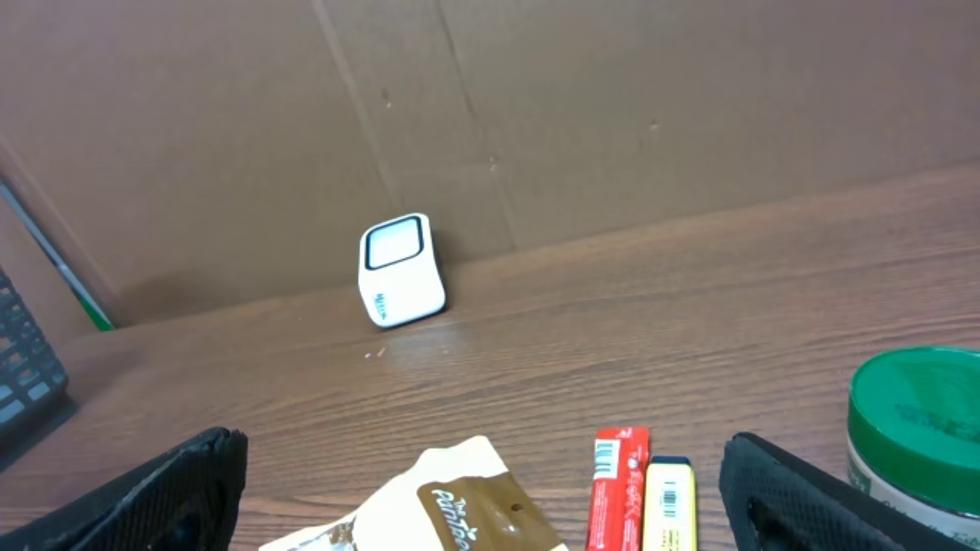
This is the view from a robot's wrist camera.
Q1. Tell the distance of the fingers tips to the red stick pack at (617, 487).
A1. 21.6 cm

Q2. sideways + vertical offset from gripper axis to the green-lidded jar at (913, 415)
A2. 15.5 cm to the right; 5.0 cm down

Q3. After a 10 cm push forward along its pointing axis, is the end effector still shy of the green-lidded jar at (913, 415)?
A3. No

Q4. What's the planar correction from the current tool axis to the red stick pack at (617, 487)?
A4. 7.3 cm to the right; 15.4 cm down

